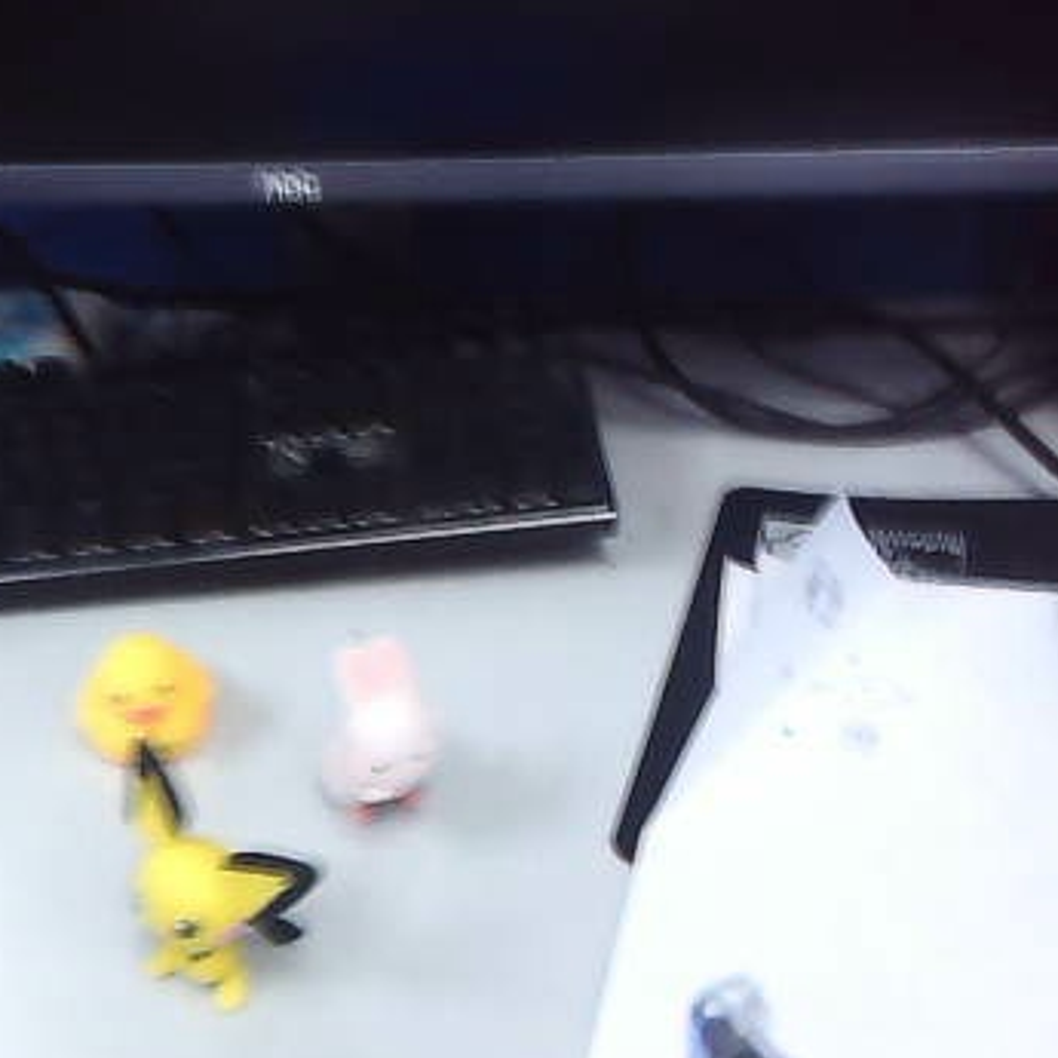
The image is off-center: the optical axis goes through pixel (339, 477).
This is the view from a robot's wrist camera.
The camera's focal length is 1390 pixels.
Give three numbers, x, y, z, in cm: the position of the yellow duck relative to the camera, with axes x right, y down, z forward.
[-6.3, 7.1, 45.5]
